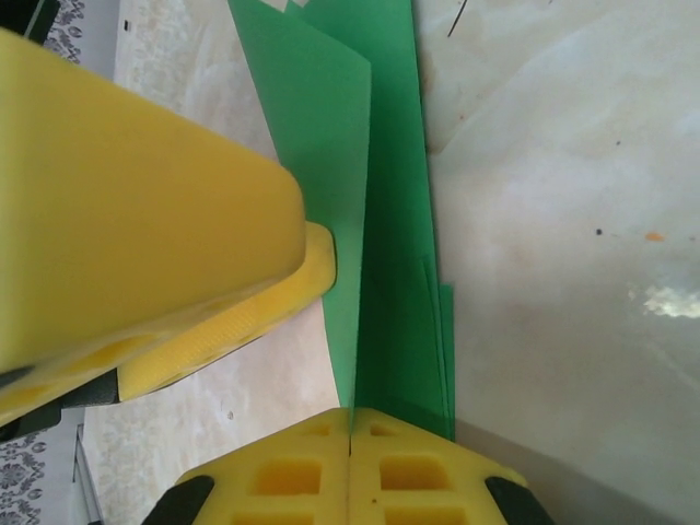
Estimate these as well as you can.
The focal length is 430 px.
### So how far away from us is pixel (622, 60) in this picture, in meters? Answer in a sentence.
In this image, the depth of pixel (622, 60) is roughly 0.067 meters.

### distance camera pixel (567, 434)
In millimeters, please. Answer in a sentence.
The camera sees pixel (567, 434) at a depth of 69 millimeters.

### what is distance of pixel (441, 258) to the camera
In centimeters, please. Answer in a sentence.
The estimated depth of pixel (441, 258) from the camera is 9.2 centimeters.

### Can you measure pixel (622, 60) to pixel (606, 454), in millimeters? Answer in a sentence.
Pixel (622, 60) and pixel (606, 454) are 61 millimeters apart.

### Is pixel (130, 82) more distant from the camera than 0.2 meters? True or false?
True.

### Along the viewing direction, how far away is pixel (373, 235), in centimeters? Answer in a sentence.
From where the picture was taken, pixel (373, 235) is about 10.6 centimeters away.

